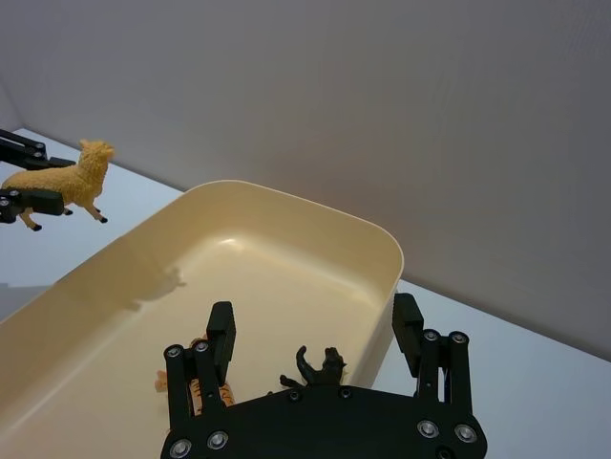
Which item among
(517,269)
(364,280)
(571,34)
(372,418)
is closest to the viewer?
(372,418)

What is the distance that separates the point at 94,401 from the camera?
12.33 inches

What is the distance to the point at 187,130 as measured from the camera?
1.486ft

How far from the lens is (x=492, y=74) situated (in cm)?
24.8

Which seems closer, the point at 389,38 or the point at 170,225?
the point at 389,38

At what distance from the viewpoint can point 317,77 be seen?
31.9cm

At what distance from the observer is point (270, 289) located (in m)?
0.396

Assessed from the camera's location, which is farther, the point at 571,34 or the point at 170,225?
the point at 170,225

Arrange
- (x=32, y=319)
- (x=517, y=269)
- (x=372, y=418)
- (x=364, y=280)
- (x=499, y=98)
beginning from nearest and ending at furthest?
1. (x=372, y=418)
2. (x=499, y=98)
3. (x=32, y=319)
4. (x=517, y=269)
5. (x=364, y=280)

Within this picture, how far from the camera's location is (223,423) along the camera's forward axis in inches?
4.14

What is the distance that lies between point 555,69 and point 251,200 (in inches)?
11.52

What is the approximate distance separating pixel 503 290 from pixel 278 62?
29.5cm

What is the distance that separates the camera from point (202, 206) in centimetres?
42.1

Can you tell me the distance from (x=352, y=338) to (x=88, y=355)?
0.242 metres

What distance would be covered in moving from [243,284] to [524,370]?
27.6 cm

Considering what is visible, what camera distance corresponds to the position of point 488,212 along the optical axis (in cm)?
31.4

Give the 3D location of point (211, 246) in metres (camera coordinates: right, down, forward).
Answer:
(-0.109, 0.019, 0.444)

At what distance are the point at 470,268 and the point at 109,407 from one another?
34.3 cm

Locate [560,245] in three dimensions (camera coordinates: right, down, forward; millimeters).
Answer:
(204, 12, 297)

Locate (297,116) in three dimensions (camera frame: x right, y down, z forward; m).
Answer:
(-0.007, -0.108, 0.355)

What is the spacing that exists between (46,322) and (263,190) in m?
0.228

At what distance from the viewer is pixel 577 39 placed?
0.215 m

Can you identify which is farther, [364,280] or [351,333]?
[364,280]
